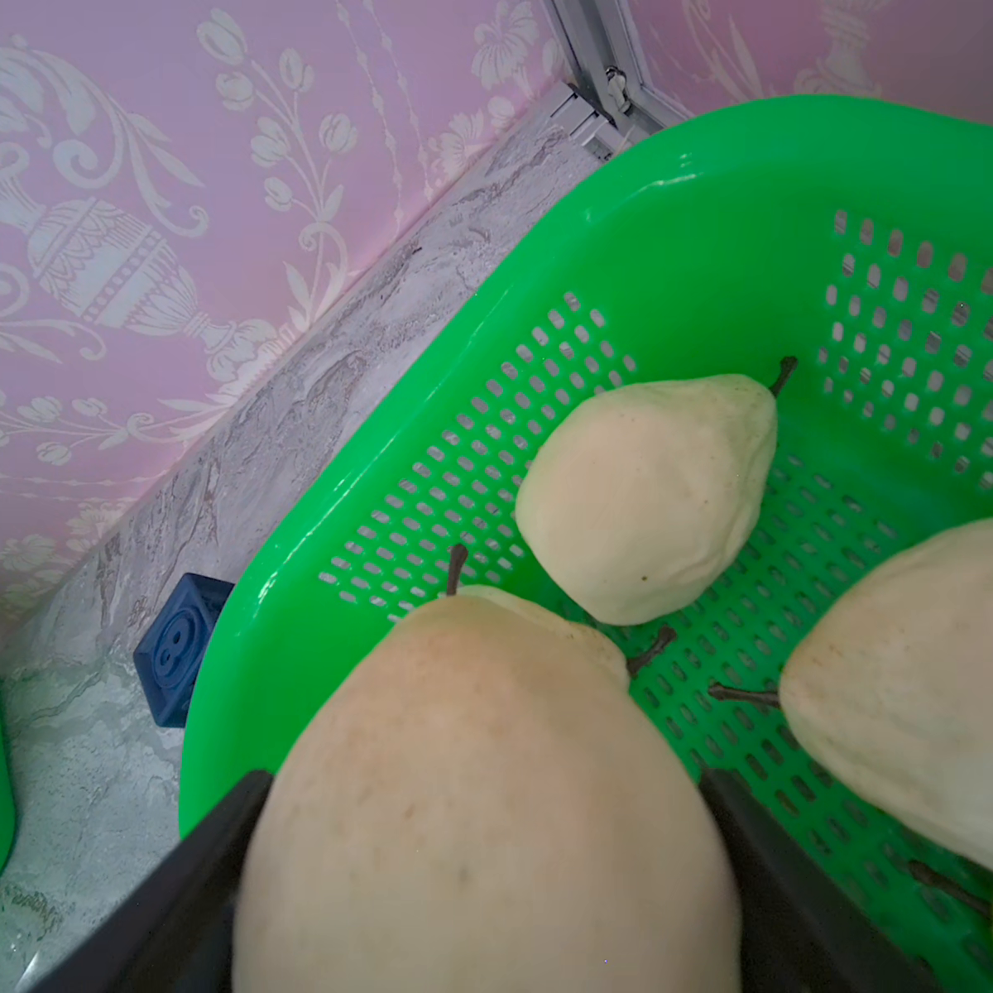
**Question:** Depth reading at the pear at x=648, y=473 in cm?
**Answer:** 15.4 cm.

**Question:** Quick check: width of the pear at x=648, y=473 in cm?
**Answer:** 7.4 cm.

